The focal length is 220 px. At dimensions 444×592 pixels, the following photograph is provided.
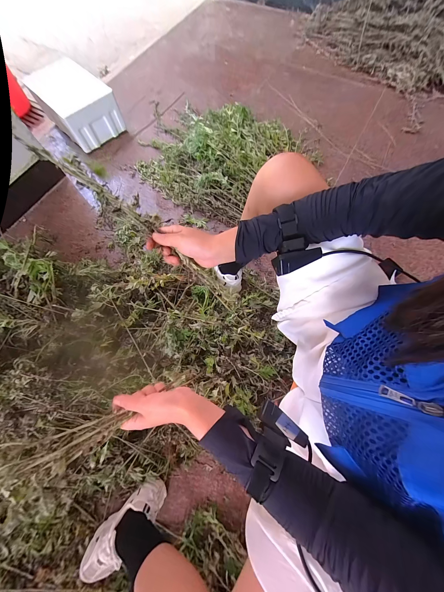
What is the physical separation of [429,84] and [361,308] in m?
1.60

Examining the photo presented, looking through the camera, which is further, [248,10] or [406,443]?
[248,10]

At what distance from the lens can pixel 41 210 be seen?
963mm

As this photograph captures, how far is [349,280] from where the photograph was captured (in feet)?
1.21

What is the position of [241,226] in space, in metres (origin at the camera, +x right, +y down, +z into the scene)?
(0.030, -0.104, 0.326)

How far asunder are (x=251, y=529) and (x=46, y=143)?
162.6 centimetres

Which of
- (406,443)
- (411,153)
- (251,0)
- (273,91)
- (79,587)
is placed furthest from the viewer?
(251,0)

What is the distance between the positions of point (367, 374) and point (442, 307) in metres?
0.10

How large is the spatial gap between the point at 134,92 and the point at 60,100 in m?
0.35

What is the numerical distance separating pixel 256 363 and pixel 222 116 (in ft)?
3.13

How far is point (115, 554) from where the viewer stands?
49.0 centimetres

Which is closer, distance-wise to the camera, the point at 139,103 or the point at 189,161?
the point at 189,161

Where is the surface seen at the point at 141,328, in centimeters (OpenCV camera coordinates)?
(-24.5, 10.0, 65.7)

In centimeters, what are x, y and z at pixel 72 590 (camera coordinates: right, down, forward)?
(-36.4, 71.9, 52.9)

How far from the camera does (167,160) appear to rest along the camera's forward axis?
0.94 metres

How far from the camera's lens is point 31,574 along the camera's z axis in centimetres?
53.8

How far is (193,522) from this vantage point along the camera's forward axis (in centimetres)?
57.9

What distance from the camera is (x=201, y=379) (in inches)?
24.88

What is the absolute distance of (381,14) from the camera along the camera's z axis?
3.704 ft

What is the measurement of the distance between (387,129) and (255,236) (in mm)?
1292

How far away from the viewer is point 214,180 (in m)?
0.87

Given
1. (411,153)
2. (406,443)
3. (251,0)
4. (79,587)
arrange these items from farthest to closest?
(251,0) → (411,153) → (79,587) → (406,443)

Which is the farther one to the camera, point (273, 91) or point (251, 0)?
point (251, 0)
